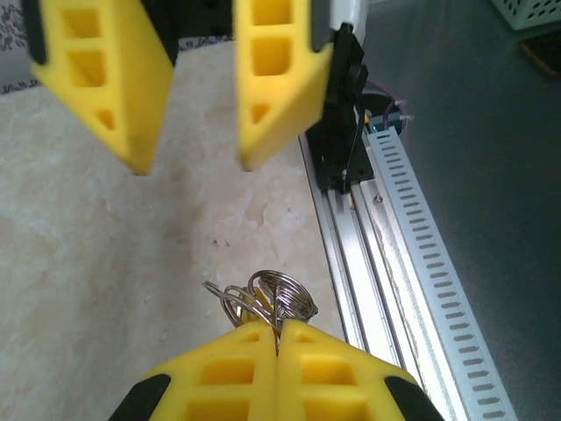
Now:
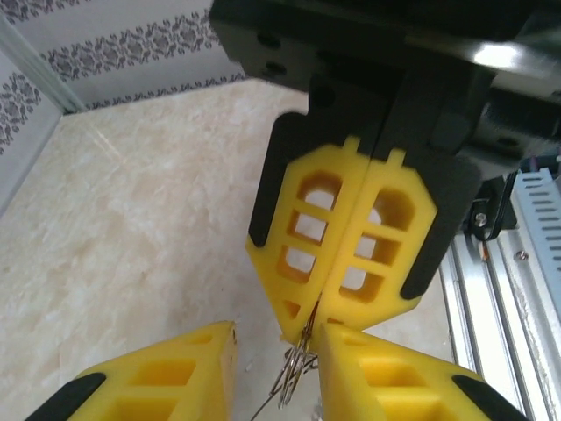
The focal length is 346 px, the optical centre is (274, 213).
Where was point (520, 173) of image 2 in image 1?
[375, 132]
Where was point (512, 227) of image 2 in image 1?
[370, 178]
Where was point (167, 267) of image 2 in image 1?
[69, 261]
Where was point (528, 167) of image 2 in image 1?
[381, 127]
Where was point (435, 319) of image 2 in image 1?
[317, 262]
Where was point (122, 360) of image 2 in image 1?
on the gripper
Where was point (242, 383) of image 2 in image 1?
[159, 352]
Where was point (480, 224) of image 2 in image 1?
[344, 177]
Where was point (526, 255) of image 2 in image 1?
[381, 198]
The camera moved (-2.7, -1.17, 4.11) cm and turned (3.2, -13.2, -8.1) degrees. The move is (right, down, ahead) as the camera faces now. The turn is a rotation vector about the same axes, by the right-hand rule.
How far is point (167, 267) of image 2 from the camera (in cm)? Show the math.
Same point in image 1: (69, 261)
Lens distortion: small
Corrected for the turn = (69, 261) rotated by (-3.2, 13.2, 8.1) degrees = (159, 254)
Shift in y = 254 - 267 = -13 px
Pixels from centre = 254 - 213 = 41 px
Depth = (focal length * move down - pixels from centre * move ahead) / shift = (346 * (-1.17) - 41 * 4.11) / (-13) = (-404.82 - 168.51) / (-13) = -573.33 / (-13) = 44.1 cm
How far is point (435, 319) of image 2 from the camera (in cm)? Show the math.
Same point in image 1: (317, 262)
Lens distortion: small
Corrected for the turn = (317, 262) rotated by (-3.2, 13.2, 8.1) degrees = (393, 297)
Shift in x = 393 - 435 = -42 px
Pixels from centre = 393 - 274 = 119 px
Depth = (focal length * move right - pixels from centre * move ahead) / shift = (346 * (-2.7) - 119 * 4.11) / (-42) = (-934.2 - 489.09) / (-42) = -1423.29 / (-42) = 33.9 cm
